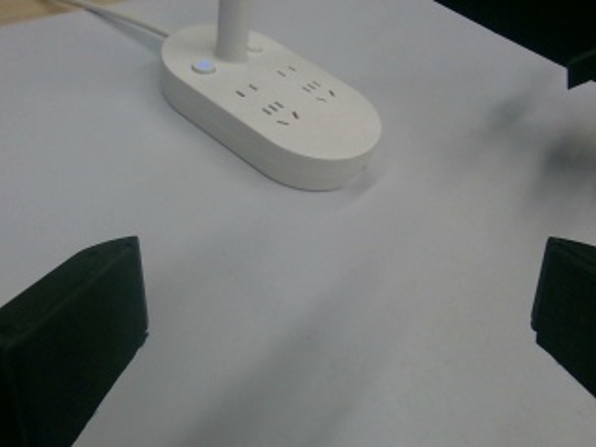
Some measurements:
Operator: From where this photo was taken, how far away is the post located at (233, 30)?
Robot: approximately 0.279 m
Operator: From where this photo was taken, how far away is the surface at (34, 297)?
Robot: approximately 0.064 m
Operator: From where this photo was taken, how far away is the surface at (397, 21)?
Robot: approximately 0.478 m
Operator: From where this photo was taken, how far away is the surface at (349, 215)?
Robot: approximately 0.269 m
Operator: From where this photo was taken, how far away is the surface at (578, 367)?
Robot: approximately 0.077 m
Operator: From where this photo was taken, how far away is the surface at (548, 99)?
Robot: approximately 0.434 m
